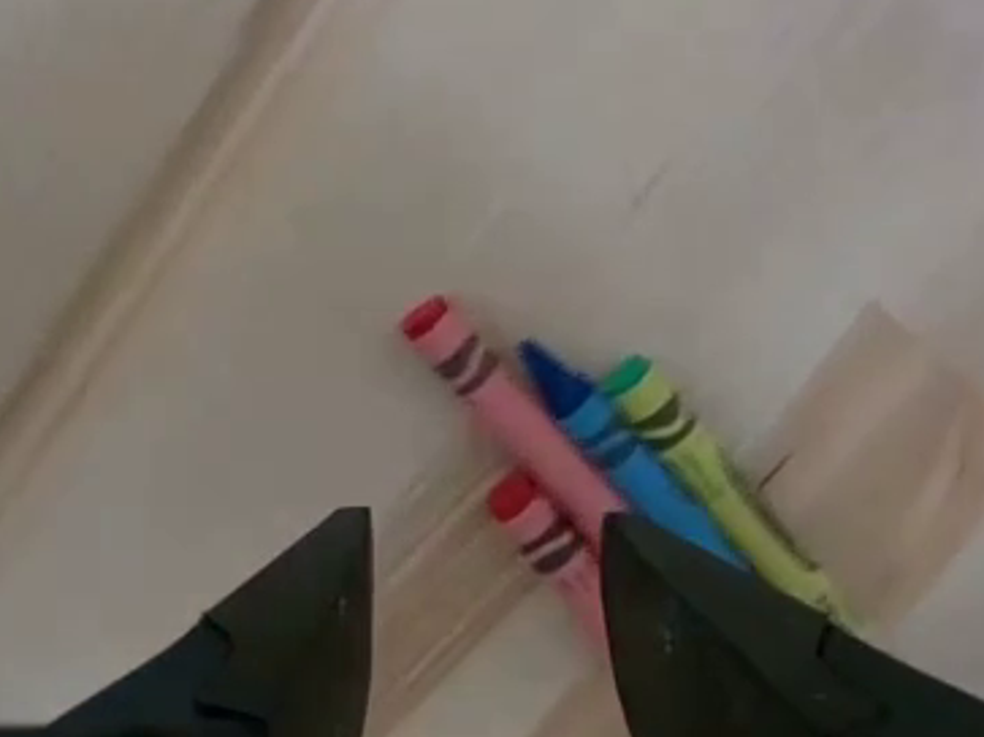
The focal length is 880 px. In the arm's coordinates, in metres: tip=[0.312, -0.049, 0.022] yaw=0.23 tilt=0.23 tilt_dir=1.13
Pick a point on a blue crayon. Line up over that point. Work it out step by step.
Blue crayon: pixel (576, 402)
Where the gripper would land: (449, 486)
Gap right in the image ≈ 0.019 m
Gap up in the image ≈ 0.014 m
Image right, in the arm's axes = (cos(yaw), sin(yaw)) = (cos(0.23), sin(0.23)) = (0.974, 0.228)
Image up, in the arm's axes = (-sin(yaw), cos(yaw)) = (-0.228, 0.974)
Move = gap right * image right + gap up * image up = 0.019 * (0.974, 0.228) + 0.014 * (-0.228, 0.974) = (0.015, 0.018) m
Goal = tip + move = (0.312, -0.049) + (0.015, 0.018) = (0.327, -0.031) m
Distance to move = sqrt(0.015^2 + 0.018^2) = 0.023 m
Lined up to begin with (within 0.02 m)? 0.023 >= 0.02, so no
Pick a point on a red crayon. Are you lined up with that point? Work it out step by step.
Red crayon: pixel (551, 545)
Where the gripper would land: (449, 486)
Gap right in the image ≈ 0.015 m
Gap up in the image ≈ -0.009 m
Image right, in the arm's axes = (cos(yaw), sin(yaw)) = (cos(0.23), sin(0.23)) = (0.974, 0.228)
Image up, in the arm's axes = (-sin(yaw), cos(yaw)) = (-0.228, 0.974)
Move = gap right * image right + gap up * image up = 0.015 * (0.974, 0.228) + (-0.009) * (-0.228, 0.974) = (0.017, -0.005) m
Goal = tip + move = (0.312, -0.049) + (0.017, -0.005) = (0.329, -0.054) m
Distance to move = sqrt(0.017^2 + (-0.005)^2) = 0.018 m
Lined up (within 0.02 m)? 0.018 < 0.02, so yes
